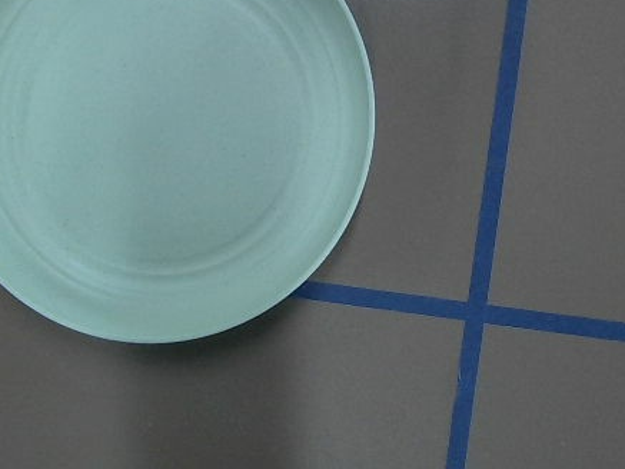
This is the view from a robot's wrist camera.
| green plate (x, y) | (150, 117) |
| pixel (362, 199) distance from lens | 35.9 centimetres. |
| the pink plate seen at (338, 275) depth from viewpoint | Pink plate not found. |
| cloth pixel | Not in frame. |
